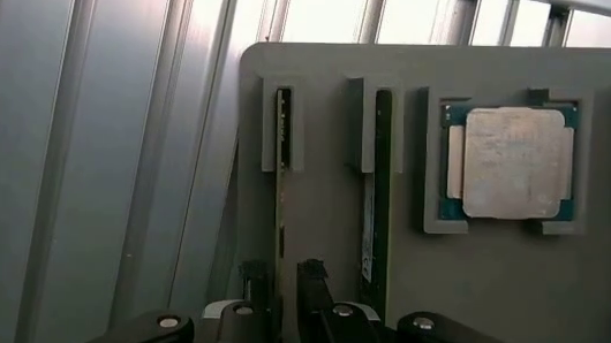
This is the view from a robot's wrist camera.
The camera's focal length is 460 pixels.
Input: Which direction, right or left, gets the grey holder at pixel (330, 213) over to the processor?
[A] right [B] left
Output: [A]
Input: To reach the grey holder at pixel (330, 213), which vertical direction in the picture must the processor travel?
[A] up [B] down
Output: [B]
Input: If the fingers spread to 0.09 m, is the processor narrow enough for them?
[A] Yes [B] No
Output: [A]
